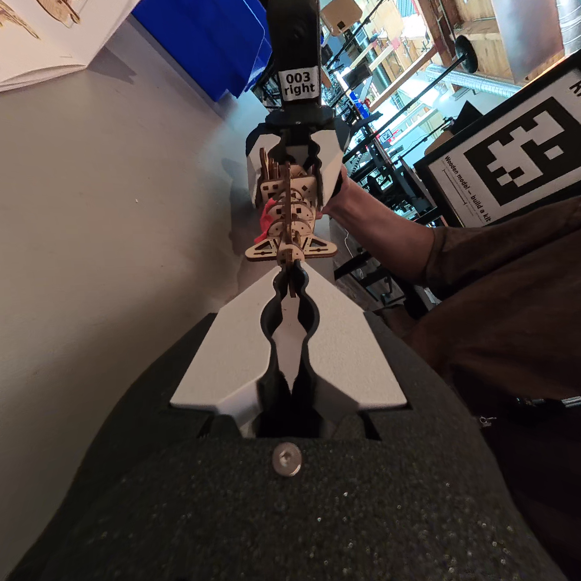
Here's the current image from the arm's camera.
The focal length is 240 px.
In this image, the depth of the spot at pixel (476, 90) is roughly 4.63 meters.
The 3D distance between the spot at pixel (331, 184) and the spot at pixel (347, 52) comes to 5.91 meters.
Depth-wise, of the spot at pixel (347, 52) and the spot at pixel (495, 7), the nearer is the spot at pixel (495, 7).
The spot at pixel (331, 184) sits 0.19 meters from the camera.
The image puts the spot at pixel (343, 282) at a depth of 2.16 meters.
